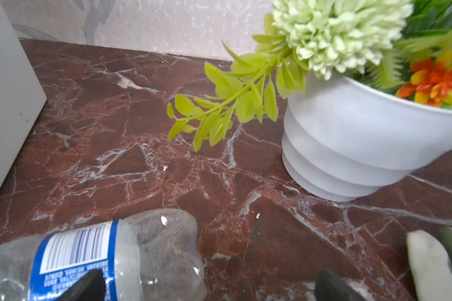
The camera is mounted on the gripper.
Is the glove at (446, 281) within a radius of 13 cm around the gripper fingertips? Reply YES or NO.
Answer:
NO
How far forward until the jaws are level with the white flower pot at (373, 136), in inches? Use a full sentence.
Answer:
The along-axis distance from the fingertips to the white flower pot at (373, 136) works out to 2.4 in.
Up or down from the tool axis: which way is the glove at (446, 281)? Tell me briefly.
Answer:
It's down in the gripper's frame.
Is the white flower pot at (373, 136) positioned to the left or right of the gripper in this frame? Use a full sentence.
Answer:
Relative to the end effector, the white flower pot at (373, 136) falls on the right.
